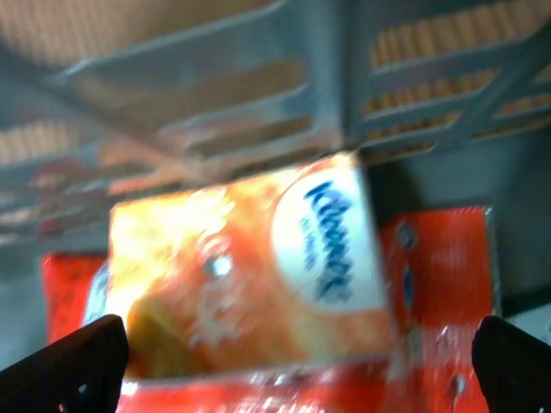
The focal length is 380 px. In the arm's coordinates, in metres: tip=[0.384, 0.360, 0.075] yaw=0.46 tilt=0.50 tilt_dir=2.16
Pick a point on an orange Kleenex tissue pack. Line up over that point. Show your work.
Orange Kleenex tissue pack: pixel (248, 292)
Where the gripper would land: (292, 337)
Gap right in the picture ≈ -0.009 m
Gap up in the picture ≈ 0.012 m
Picture right, in the arm's axes = (cos(yaw), sin(yaw)) = (cos(0.46), sin(0.46)) = (0.896, 0.444)
Picture up, in the arm's axes = (-sin(yaw), cos(yaw)) = (-0.444, 0.896)
Move = gap right × picture right + gap up × picture up = -0.009 × (0.896, 0.444) + 0.012 × (-0.444, 0.896) = (-0.013, 0.007) m
New position = tip + move = (0.384, 0.360) + (-0.013, 0.007) = (0.371, 0.367) m
Length of the move = √((-0.013)² + 0.007²) = 0.015 m
Lined up before moving (within 0.02 m)? 0.015 < 0.02, so yes
